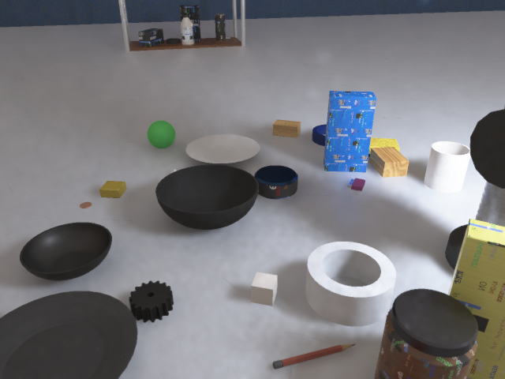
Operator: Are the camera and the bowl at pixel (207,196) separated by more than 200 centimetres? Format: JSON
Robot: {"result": false}
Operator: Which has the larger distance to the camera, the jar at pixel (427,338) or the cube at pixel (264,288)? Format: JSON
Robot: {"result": "cube"}
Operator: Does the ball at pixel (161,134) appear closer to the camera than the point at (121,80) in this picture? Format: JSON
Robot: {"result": true}
